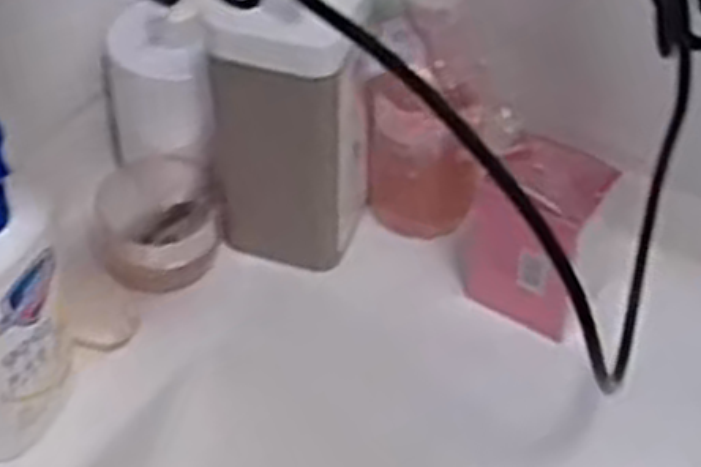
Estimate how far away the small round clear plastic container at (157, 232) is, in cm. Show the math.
Endpoints: (157, 155), (157, 293)
True span ≈ 8.3 cm
Apparent span = 293 - 155 = 138 px
Focal length ≈ 1260 px
Depth = focal length × true span / apparent span = 1260 × 8.3 / 138 = 75.8 cm
